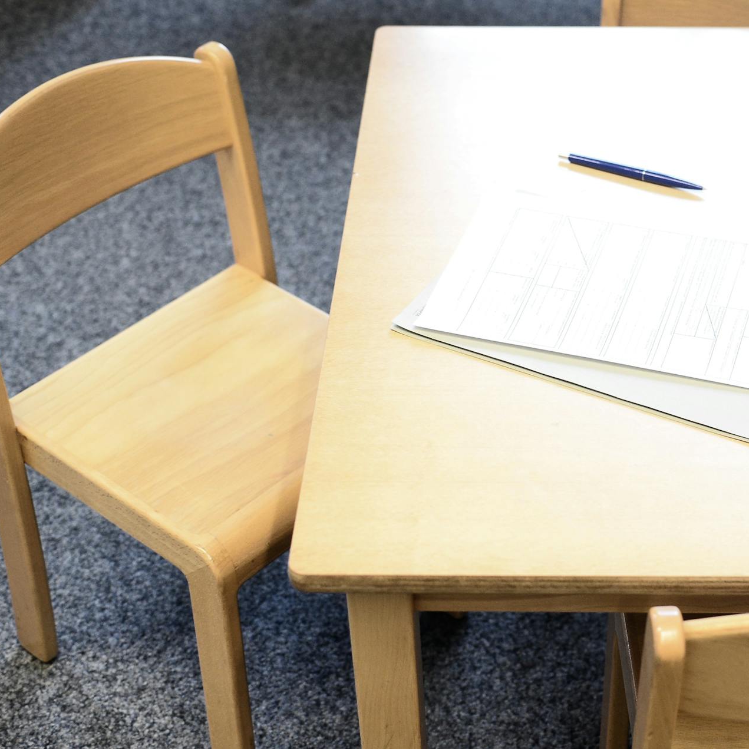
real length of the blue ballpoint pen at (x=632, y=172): 13cm
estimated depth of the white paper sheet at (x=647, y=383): 125cm
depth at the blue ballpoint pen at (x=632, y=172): 145cm
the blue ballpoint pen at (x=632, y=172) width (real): 1cm
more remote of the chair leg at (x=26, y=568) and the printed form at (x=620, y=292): the chair leg
